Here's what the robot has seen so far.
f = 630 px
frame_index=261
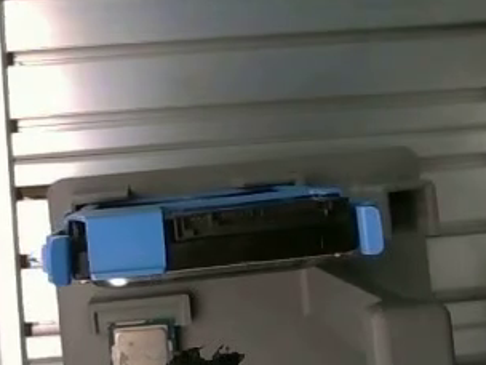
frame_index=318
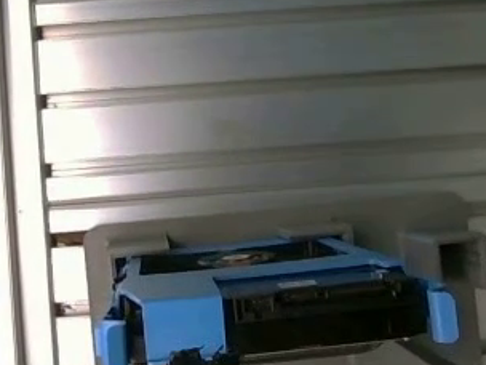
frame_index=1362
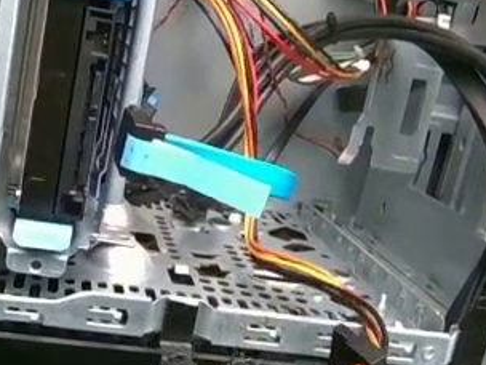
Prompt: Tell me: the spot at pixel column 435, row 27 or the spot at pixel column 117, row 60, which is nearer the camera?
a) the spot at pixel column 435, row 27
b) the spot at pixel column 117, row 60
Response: b

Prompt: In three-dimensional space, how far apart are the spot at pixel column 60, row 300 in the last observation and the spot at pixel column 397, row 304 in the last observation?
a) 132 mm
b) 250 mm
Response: a

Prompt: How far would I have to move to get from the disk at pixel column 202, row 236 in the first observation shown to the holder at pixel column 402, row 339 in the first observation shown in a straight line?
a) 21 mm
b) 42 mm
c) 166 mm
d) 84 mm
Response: d

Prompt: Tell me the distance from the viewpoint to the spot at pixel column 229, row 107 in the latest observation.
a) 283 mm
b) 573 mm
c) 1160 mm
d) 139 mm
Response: a

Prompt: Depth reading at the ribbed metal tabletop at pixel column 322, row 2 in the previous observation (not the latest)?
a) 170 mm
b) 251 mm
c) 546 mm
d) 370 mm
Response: d

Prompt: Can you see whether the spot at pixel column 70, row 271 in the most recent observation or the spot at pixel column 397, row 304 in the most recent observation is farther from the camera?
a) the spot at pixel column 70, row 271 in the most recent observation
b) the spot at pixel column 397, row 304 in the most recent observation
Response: b

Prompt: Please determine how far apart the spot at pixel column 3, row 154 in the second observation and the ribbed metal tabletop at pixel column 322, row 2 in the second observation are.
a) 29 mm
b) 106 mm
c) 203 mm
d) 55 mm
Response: c

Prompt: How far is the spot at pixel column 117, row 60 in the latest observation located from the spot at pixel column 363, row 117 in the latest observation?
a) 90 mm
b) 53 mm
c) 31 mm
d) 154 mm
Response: d

